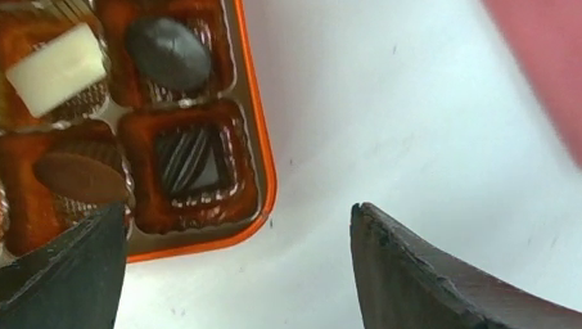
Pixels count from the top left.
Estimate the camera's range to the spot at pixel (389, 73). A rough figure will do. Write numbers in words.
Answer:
Two hundred forty-one millimetres
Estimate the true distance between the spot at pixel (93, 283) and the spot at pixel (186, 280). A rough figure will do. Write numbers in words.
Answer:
One hundred twenty-two millimetres
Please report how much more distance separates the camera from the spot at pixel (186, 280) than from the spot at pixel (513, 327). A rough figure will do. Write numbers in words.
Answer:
One hundred fifty-nine millimetres
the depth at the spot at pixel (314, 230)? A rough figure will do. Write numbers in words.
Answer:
Two hundred thirty-eight millimetres
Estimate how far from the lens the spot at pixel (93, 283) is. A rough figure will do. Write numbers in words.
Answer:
One hundred eleven millimetres
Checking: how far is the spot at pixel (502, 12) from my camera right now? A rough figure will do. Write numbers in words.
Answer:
Two hundred forty-one millimetres
